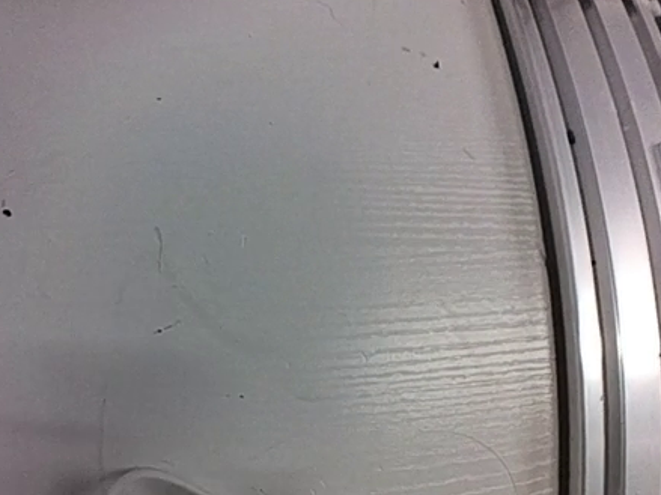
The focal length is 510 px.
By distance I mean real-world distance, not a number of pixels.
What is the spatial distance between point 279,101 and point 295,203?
0.045 metres

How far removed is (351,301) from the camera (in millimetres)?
181

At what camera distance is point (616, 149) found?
193mm

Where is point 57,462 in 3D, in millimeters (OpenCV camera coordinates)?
(-99, 80, 158)

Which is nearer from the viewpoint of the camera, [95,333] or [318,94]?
[95,333]

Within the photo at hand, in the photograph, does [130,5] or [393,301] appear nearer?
[393,301]

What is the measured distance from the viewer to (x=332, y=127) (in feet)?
0.652

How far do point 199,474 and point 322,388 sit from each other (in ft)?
0.174

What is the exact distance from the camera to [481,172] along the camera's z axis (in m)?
0.198

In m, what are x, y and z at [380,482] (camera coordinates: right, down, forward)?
(0.019, 0.081, 0.165)

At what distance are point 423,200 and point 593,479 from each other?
0.407ft

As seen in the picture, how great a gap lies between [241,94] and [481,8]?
12.3 cm

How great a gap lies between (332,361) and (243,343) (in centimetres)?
3.2

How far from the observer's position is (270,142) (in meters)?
0.196

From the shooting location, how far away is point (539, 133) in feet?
0.652

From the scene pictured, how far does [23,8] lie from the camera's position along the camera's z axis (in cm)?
21.1

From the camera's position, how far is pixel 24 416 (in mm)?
162

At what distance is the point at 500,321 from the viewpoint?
0.183 m

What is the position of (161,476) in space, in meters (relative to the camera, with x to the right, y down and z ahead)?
(-0.058, 0.081, 0.161)

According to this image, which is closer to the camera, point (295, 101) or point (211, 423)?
point (211, 423)

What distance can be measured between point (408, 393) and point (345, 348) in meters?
0.028
